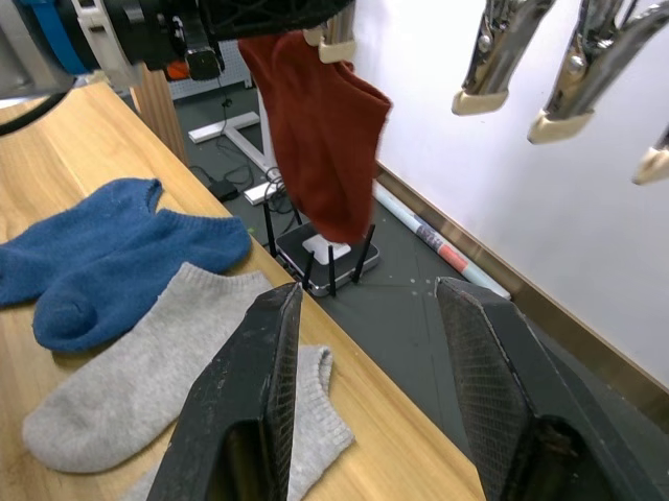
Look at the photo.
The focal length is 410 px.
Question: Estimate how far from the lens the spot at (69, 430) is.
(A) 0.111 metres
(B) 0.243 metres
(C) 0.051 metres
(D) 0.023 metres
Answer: (B)

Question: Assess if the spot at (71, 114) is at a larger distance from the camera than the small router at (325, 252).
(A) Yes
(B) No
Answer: (B)

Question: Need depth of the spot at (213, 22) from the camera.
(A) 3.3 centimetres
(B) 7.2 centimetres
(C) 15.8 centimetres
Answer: (C)

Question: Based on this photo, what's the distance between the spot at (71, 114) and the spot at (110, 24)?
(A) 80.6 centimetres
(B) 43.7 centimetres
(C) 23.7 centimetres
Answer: (B)

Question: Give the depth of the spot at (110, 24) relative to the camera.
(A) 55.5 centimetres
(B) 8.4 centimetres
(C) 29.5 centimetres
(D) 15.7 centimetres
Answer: (D)

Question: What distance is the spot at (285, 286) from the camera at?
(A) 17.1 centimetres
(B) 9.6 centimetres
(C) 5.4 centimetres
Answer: (B)

